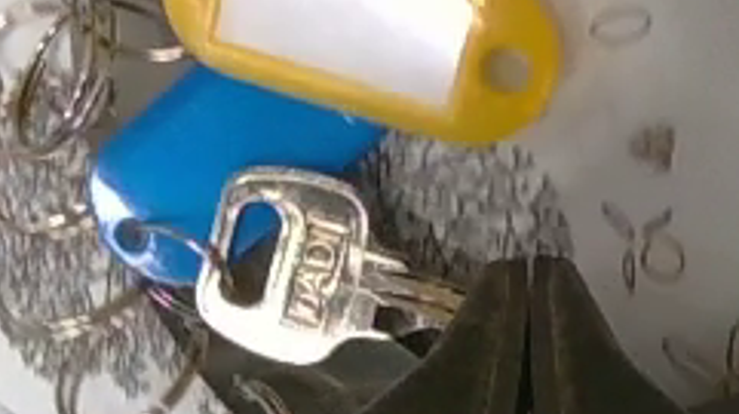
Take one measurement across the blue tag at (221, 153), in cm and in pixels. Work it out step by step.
True size: about 3.1 cm
Edge pixels: (103, 237), (296, 101)
Apparent size = sqrt((296 - 103)^2 + (237 - 101)^2) = 236 px
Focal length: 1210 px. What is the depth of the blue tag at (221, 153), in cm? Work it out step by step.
Depth = focal length * true size / apparent size = 1210 * 3.1 / 236 = 15.9 cm
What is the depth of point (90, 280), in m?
0.175
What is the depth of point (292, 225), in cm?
15.0
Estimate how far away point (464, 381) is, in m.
0.101
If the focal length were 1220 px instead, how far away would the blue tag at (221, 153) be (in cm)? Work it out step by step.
Depth = focal length * true size / apparent size = 1220 * 3.1 / 236 = 16.0 cm
